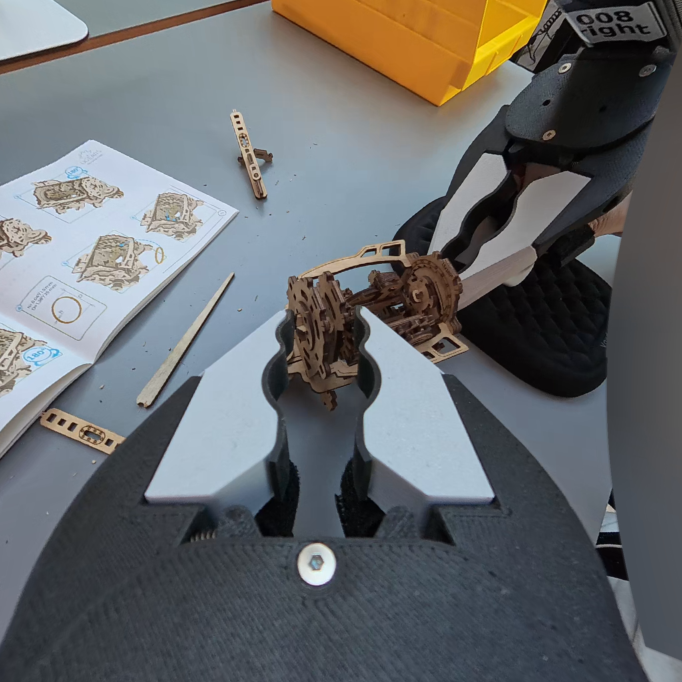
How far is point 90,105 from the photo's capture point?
0.28 meters

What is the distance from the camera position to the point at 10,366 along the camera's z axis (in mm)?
161

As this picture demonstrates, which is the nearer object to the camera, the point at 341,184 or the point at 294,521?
the point at 294,521

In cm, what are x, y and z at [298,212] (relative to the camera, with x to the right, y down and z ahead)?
(-3.6, -10.8, 26.6)

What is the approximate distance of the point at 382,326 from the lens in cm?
11.8

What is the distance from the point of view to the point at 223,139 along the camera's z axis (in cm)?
28.9

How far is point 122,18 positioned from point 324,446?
0.51m

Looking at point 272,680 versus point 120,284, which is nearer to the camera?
point 272,680

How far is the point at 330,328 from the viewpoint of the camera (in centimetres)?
14.7

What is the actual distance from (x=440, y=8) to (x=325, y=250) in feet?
0.91

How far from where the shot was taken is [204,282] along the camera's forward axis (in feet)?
0.72

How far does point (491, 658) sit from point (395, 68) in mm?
493

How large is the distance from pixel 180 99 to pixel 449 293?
32.5cm

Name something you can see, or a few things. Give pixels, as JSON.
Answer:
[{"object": "wooden model", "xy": [378, 309]}]

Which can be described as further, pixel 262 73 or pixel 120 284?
pixel 262 73

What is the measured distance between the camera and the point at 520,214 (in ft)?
0.60

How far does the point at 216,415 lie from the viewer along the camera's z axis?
80 mm

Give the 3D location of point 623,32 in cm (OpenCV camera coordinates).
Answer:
(13.5, -14.9, 16.0)
